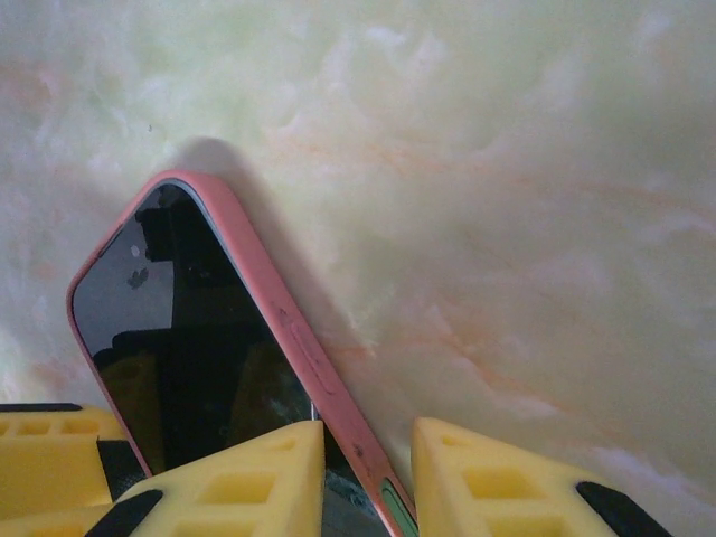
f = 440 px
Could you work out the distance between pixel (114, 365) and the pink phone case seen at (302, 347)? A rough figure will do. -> 7cm
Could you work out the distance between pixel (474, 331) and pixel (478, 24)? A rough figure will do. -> 6cm
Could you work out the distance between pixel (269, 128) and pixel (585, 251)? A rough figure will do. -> 7cm
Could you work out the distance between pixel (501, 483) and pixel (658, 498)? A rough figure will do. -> 3cm
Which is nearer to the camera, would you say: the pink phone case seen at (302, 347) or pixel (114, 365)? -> the pink phone case seen at (302, 347)
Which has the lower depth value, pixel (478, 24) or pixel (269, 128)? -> pixel (478, 24)
